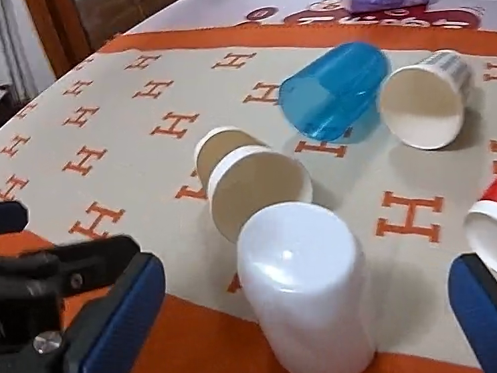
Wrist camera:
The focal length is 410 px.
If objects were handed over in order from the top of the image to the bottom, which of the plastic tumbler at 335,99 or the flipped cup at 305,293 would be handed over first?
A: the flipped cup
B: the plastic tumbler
B: the plastic tumbler
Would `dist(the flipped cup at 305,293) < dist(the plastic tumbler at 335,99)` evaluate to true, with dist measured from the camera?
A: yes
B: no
A: yes
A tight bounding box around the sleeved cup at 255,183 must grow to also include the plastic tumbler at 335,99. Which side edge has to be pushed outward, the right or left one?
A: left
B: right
B: right
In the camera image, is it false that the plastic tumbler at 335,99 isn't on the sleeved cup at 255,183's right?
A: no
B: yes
B: yes
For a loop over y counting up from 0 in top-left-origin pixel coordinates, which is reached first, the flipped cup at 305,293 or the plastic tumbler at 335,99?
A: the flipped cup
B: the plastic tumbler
B: the plastic tumbler
